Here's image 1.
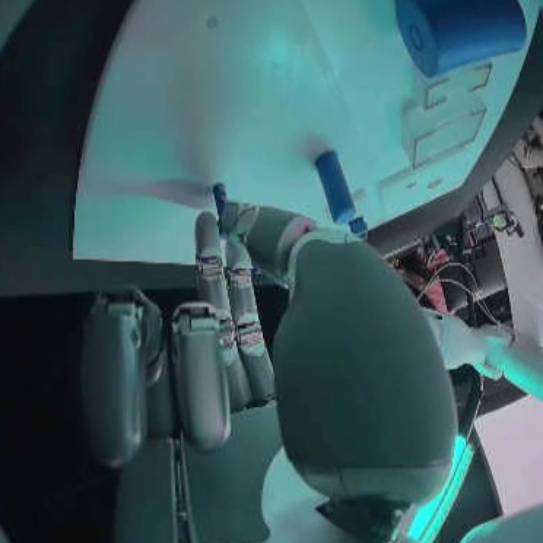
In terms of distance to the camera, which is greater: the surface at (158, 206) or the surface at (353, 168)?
Of the pair the surface at (158, 206) and the surface at (353, 168), the one farther out is the surface at (353, 168).
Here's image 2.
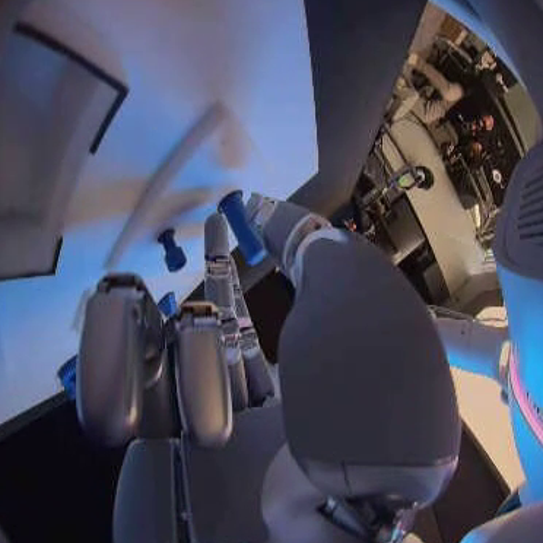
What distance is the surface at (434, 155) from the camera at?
The surface at (434, 155) sits 180.2 cm from the camera.
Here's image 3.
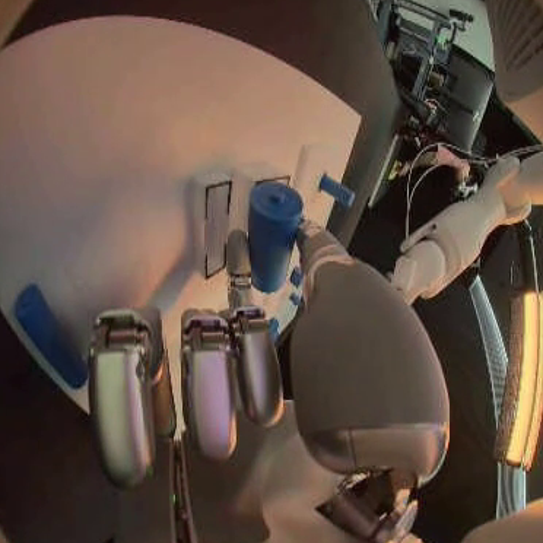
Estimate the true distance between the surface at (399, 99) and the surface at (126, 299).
The straight-line distance between the surface at (399, 99) and the surface at (126, 299) is 66.9 cm.
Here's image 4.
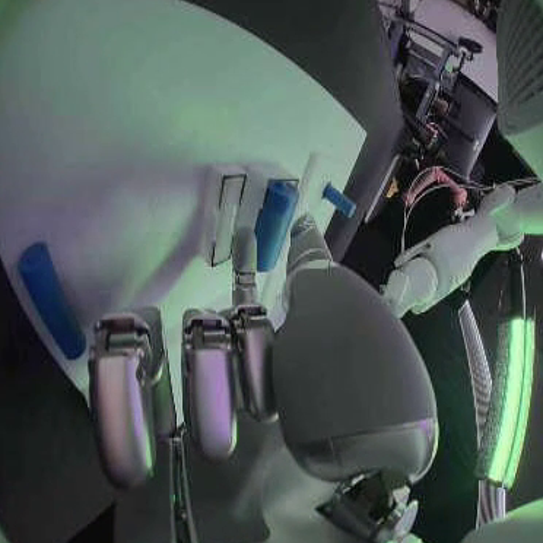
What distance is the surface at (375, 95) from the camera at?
By my estimate, the surface at (375, 95) is 22.6 cm from the camera.
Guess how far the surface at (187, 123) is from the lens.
The surface at (187, 123) lies at roughly 8.4 cm from the camera.
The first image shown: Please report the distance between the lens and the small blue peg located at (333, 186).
The small blue peg located at (333, 186) appears at a camera distance of 11.8 cm.
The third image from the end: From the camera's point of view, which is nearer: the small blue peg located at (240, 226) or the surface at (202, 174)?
Looking at the small blue peg located at (240, 226) and the surface at (202, 174), what sits nearer the lens is the surface at (202, 174).
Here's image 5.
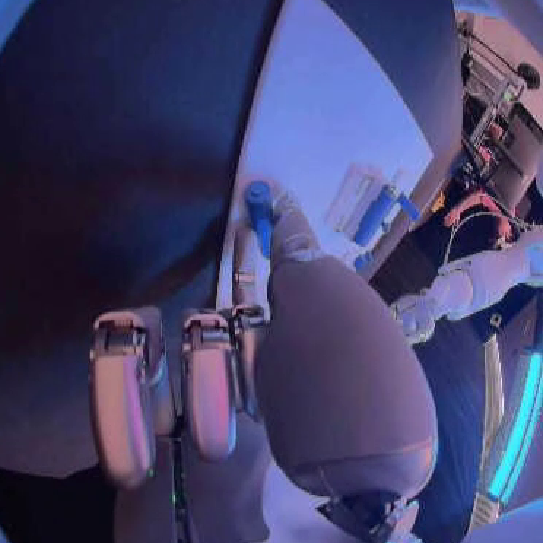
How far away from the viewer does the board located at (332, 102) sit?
The camera sees the board located at (332, 102) at a depth of 10.1 cm.
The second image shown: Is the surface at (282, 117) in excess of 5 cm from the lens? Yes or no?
Yes.
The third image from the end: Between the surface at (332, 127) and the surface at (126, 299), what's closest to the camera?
Looking at the surface at (332, 127) and the surface at (126, 299), what sits nearer the lens is the surface at (126, 299).
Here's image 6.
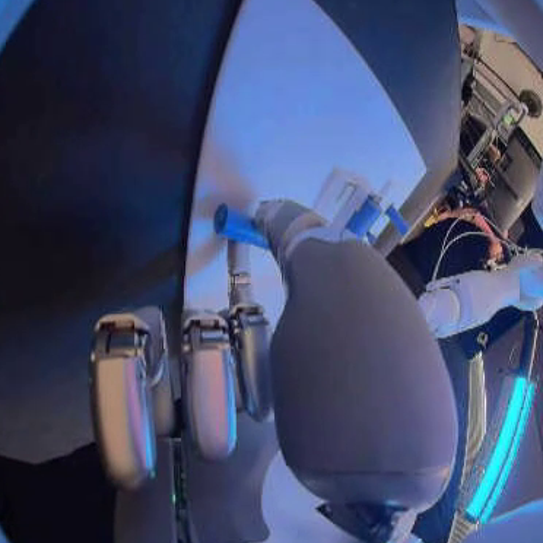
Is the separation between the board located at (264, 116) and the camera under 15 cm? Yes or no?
Yes.
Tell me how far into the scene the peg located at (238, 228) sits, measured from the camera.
The camera is separated from the peg located at (238, 228) by 10.8 cm.
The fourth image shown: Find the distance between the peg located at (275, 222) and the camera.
From where the picture was taken, the peg located at (275, 222) is about 14.4 cm away.
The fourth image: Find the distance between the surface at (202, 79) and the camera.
The surface at (202, 79) sits 7.7 cm from the camera.
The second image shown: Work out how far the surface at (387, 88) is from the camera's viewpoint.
The surface at (387, 88) lies at roughly 14.8 cm from the camera.
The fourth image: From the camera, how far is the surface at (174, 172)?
In camera coordinates, the surface at (174, 172) has a depth of 9.3 cm.
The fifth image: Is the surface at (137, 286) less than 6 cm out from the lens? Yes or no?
No.
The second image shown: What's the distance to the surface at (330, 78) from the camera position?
The surface at (330, 78) has a depth from the camera of 10.4 cm.
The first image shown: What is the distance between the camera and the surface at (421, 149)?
The distance between the lens and the surface at (421, 149) is 11.5 cm.
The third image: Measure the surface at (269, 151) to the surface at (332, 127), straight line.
Going straight from the surface at (269, 151) to the surface at (332, 127) covers 11.0 cm.
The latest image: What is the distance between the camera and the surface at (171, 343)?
The camera is separated from the surface at (171, 343) by 19.0 cm.
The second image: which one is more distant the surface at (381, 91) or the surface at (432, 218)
Of the surface at (381, 91) and the surface at (432, 218), the camera is farther from the surface at (432, 218).
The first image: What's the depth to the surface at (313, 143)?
By my estimate, the surface at (313, 143) is 12.4 cm from the camera.
